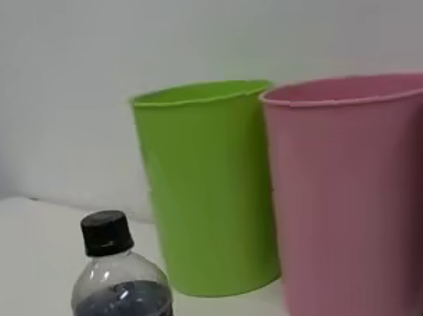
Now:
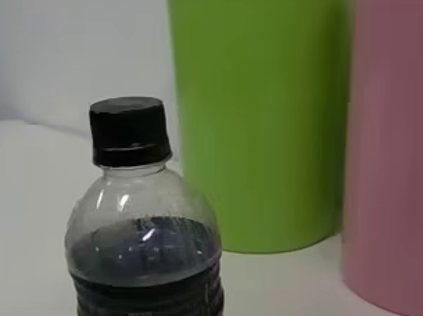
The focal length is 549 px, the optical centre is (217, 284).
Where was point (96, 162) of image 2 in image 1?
[88, 255]
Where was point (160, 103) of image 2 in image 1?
[123, 214]
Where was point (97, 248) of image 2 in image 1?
[92, 306]
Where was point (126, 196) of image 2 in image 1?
[107, 272]
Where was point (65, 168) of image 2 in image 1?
[63, 237]
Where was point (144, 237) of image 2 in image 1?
[121, 297]
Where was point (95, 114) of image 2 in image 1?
[84, 226]
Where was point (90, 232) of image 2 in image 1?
[87, 296]
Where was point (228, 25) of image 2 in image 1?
[177, 131]
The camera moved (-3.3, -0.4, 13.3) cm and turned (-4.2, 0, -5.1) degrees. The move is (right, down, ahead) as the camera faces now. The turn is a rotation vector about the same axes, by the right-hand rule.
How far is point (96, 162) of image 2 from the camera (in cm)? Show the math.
Same point in image 1: (88, 255)
Lens distortion: small
Without the rotation = (88, 255) rotated by (4.2, 0, 5.1) degrees = (92, 203)
Shift in y = 203 - 162 = 41 px
Pixels from centre = 203 - 284 = -81 px
Depth = (focal length * move down - pixels from centre * move ahead) / shift = (549 * (-0.4) - (-81) * 13.3) / 41 = (-219.6 - (-1077.3)) / 41 = 857.7 / 41 = 20.9 cm
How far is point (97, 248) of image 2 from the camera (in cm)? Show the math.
Same point in image 1: (92, 306)
Lens distortion: small
Without the rotation = (92, 306) rotated by (4.2, 0, 5.1) degrees = (92, 255)
Shift in y = 255 - 248 = 7 px, too small to triangulate
Depth by eye: about 22.0 cm
